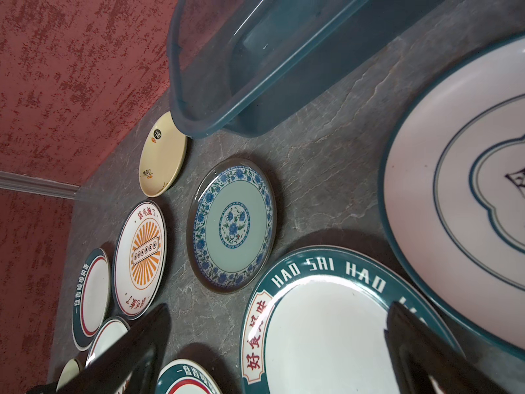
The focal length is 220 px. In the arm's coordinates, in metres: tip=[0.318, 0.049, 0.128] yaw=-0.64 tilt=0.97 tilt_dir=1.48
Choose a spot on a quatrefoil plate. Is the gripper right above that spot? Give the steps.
Quatrefoil plate: pixel (495, 177)
Spot straight below the gripper: (354, 293)
Gap right in the picture: about 0.100 m
Gap up in the picture: about 0.070 m
Picture right, in the arm's axes = (cos(yaw), sin(yaw)) = (cos(-0.64), sin(-0.64)) = (0.802, -0.597)
Picture up, in the arm's axes = (-sin(yaw), cos(yaw)) = (0.597, 0.802)
Move = gap right * picture right + gap up * picture up = 0.100 * (0.802, -0.597) + 0.070 * (0.597, 0.802) = (0.122, -0.004) m
Target = tip + move = (0.318, 0.049) + (0.122, -0.004) = (0.440, 0.045) m
Length of the move = sqrt(0.122^2 + (-0.004)^2) = 0.122 m
Lined up (within 0.02 m)? 0.122 >= 0.02, so no
